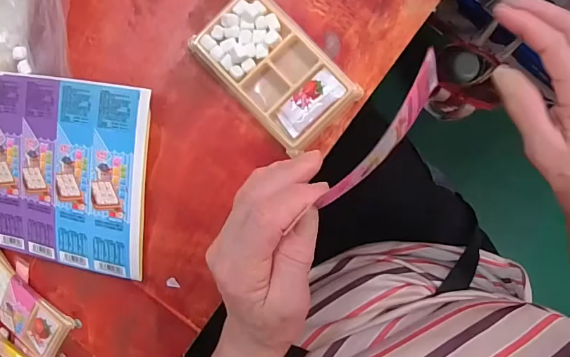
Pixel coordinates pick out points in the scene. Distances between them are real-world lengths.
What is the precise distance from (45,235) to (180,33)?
234mm

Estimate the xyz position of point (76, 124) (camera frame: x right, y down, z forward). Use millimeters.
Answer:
(-191, -43, 361)

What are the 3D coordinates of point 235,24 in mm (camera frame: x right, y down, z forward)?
(-44, -127, 350)

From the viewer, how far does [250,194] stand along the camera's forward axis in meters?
0.25

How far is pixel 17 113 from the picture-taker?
354 mm

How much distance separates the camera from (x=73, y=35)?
0.38 m

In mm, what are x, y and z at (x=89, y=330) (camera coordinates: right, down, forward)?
(-210, 160, 407)

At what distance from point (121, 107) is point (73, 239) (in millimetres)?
135

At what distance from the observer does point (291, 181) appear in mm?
252

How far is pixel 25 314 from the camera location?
1.293 ft

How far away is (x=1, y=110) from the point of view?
351mm

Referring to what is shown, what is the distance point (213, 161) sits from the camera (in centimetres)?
37.3

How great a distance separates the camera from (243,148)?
371mm

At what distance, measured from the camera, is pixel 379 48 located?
1.150ft
